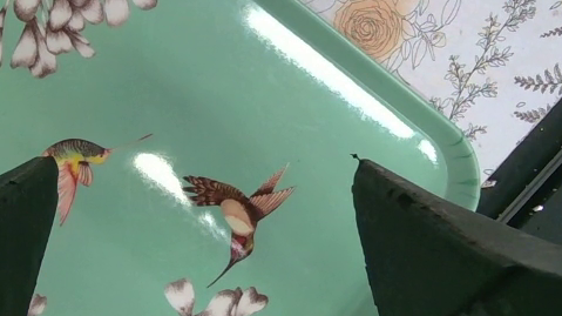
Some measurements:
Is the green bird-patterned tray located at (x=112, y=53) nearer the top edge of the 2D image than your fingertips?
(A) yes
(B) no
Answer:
A
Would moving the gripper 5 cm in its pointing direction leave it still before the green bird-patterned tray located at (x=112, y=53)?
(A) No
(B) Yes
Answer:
B
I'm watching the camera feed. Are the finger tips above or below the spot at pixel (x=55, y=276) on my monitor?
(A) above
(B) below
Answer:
A
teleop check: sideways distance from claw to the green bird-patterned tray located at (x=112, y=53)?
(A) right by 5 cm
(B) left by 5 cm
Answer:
B
